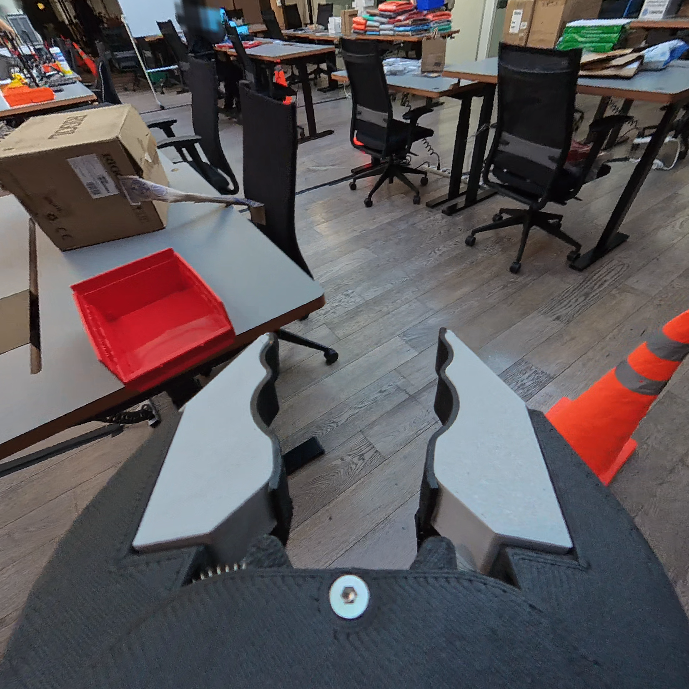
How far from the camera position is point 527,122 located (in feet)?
5.59

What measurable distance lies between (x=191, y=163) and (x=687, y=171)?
3.94 meters

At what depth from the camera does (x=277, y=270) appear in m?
0.88

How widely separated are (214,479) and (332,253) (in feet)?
7.87

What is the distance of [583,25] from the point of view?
2.89 m

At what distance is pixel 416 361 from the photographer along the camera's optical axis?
5.303 feet

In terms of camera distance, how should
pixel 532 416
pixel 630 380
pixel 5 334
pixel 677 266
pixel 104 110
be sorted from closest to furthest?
1. pixel 532 416
2. pixel 5 334
3. pixel 630 380
4. pixel 104 110
5. pixel 677 266

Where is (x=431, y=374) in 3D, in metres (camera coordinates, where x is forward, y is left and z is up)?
(1.551, -0.408, -0.143)

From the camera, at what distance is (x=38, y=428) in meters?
0.60

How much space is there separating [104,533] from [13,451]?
765 millimetres

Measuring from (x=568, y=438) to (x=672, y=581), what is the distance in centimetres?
46.8

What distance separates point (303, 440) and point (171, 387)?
2.297 feet

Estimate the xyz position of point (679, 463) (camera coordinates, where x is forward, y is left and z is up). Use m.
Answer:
(1.144, -1.221, -0.436)

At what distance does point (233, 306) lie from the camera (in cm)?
78.8

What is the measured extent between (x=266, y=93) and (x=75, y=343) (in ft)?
13.70

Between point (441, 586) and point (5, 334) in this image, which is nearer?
point (441, 586)

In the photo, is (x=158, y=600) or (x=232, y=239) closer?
(x=158, y=600)

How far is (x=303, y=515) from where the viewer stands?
3.812 ft

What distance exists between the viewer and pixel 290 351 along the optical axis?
1749 millimetres

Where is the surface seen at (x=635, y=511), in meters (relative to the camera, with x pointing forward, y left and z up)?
(1.053, -0.979, -0.564)

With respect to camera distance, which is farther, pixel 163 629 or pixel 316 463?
pixel 316 463

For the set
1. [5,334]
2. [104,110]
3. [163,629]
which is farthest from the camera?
[104,110]

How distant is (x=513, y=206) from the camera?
8.690 ft
